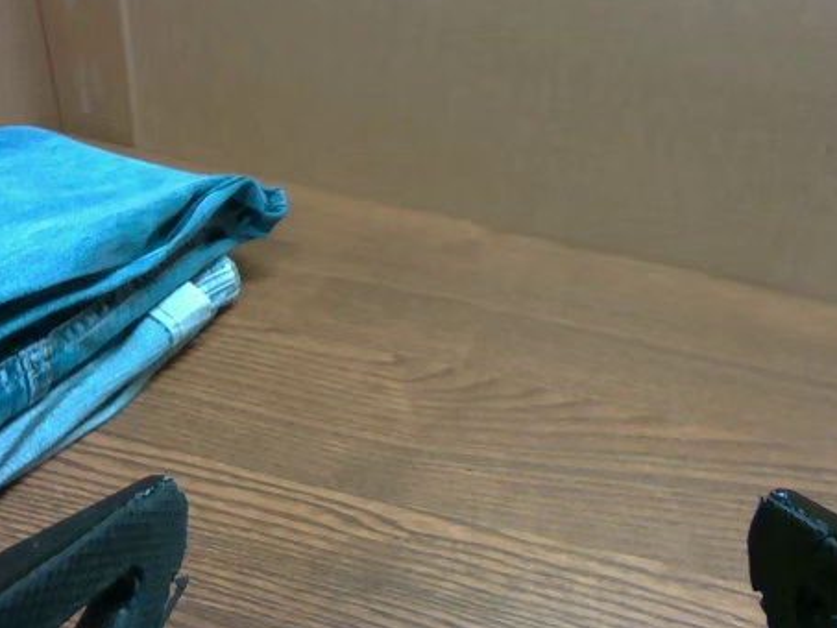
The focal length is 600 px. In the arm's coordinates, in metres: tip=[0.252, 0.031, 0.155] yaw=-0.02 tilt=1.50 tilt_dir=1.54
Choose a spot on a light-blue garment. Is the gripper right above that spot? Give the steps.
Light-blue garment: pixel (30, 259)
Going straight down, the gripper lands: below the image
Error right in the image ~ -0.194 m
Error up in the image ~ 0.181 m
Image right, in the arm's axes = (cos(yaw), sin(yaw)) = (cos(-0.02), sin(-0.02)) = (1.000, -0.020)
Image up, in the arm's axes = (-sin(yaw), cos(yaw)) = (0.020, 1.000)
Move = error right * image right + error up * image up = -0.194 * (1.000, -0.020) + 0.181 * (0.020, 1.000) = (-0.190, 0.185) m
Target = tip + move = (0.252, 0.031) + (-0.190, 0.185) = (0.062, 0.216) m
Length of the move = sqrt((-0.190)**2 + 0.185**2) = 0.265 m
Lined up (within 0.02 m)? 0.265 >= 0.02, so no
